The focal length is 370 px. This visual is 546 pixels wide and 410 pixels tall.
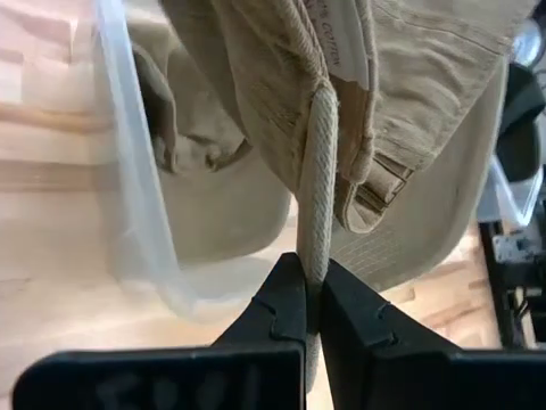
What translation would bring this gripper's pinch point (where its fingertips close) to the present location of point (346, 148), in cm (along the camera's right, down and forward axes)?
(1.1, -3.8, 1.0)

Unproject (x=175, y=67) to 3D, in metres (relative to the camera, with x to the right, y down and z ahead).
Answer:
(-0.088, -0.125, 0.337)

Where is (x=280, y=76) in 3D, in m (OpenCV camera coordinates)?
(0.002, -0.035, 0.100)

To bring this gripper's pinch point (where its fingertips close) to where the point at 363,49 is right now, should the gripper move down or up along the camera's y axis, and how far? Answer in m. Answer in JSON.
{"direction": "up", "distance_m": 0.063}

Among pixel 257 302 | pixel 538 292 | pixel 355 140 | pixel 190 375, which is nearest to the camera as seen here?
pixel 190 375

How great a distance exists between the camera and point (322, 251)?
92 mm

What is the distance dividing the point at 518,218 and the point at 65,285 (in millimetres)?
545

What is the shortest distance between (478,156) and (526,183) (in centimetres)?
44.1

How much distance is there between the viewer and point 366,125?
11.3 cm

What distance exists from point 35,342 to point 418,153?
11.18 inches

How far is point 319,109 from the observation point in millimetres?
89

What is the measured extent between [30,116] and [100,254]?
120 millimetres

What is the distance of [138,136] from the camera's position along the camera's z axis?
217 mm

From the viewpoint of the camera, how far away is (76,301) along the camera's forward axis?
0.286 m

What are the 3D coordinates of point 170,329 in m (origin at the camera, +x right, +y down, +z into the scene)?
(-0.090, 0.109, 0.324)

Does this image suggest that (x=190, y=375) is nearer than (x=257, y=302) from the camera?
Yes

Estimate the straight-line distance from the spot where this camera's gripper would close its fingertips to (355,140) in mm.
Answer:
43

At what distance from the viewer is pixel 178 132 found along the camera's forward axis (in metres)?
0.339

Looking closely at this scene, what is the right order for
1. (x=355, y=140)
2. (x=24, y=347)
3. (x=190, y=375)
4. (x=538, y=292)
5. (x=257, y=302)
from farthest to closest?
(x=538, y=292) → (x=24, y=347) → (x=355, y=140) → (x=257, y=302) → (x=190, y=375)

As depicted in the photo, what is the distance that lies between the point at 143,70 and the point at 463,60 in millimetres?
241

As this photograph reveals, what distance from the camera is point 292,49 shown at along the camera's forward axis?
9.2 centimetres

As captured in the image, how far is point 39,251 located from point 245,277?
7.10 inches

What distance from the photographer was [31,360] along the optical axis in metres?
0.262

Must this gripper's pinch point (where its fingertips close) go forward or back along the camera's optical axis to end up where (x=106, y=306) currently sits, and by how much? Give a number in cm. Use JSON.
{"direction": "forward", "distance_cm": 18.8}

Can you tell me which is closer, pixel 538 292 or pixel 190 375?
pixel 190 375

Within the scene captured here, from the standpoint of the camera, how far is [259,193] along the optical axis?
0.356m
